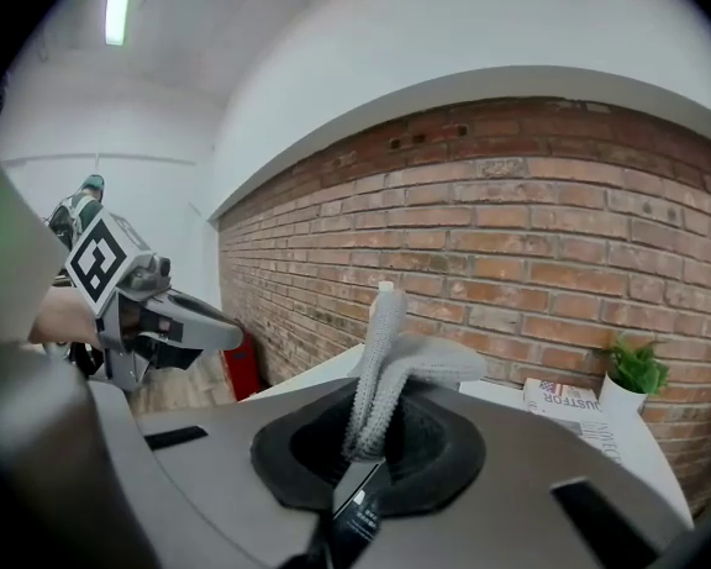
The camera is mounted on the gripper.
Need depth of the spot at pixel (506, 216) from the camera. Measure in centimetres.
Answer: 31.7 centimetres
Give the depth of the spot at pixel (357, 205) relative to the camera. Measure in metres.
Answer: 0.584 metres
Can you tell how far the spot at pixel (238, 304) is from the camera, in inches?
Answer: 60.1 inches
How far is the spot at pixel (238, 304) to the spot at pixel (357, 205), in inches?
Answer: 57.7 inches
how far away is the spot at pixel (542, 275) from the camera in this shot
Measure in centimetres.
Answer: 27.8 centimetres
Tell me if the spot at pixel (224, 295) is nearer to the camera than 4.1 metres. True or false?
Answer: true
